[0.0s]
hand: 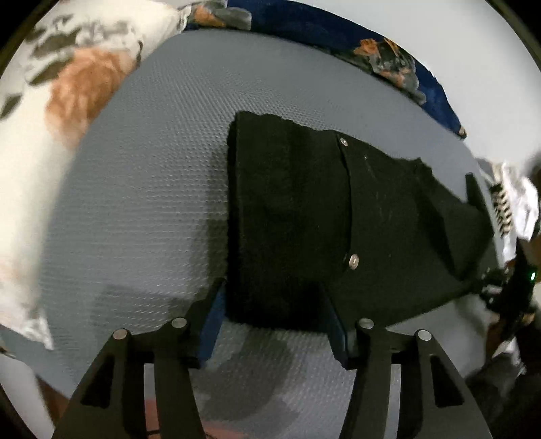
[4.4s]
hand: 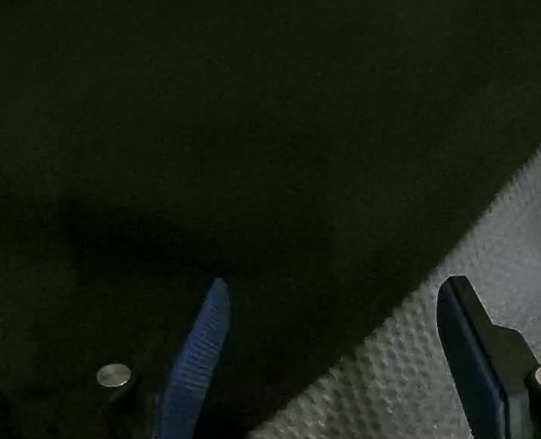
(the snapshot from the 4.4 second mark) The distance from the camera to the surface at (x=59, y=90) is 0.17 metres.
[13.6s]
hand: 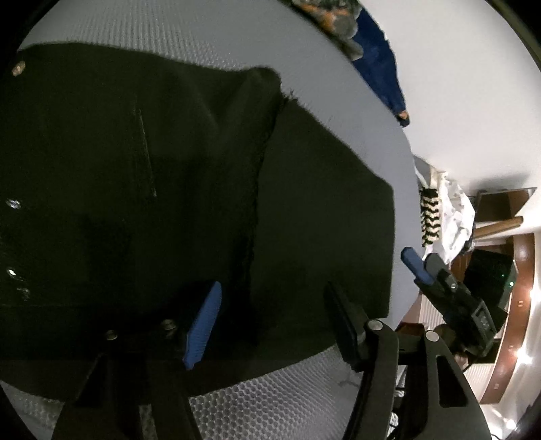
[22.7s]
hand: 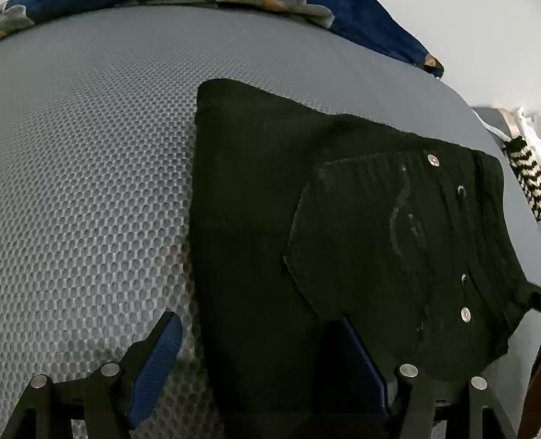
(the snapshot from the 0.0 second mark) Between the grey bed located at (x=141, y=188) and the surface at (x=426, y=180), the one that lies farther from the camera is the surface at (x=426, y=180).
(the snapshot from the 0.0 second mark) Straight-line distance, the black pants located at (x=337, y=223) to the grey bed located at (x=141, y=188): 0.16 metres.
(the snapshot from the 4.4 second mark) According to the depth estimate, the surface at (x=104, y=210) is 0.16 metres from the camera.
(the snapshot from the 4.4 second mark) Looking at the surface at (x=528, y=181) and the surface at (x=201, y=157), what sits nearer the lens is the surface at (x=201, y=157).
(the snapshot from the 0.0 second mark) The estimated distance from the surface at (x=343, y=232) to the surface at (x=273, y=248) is 0.05 metres.
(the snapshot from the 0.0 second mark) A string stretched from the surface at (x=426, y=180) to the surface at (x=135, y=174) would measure 0.36 metres.
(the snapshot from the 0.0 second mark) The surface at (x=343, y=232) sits 0.14 metres from the camera.
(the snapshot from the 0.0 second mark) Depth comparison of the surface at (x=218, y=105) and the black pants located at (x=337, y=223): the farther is the surface at (x=218, y=105).
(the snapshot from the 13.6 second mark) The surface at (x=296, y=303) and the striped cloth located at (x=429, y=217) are 0.95 metres apart.
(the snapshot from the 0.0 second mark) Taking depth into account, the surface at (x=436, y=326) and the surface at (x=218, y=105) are 0.39 metres apart.
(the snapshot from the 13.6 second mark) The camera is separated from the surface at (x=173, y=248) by 0.10 metres.
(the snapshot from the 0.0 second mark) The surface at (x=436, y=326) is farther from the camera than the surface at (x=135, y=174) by 0.04 metres.
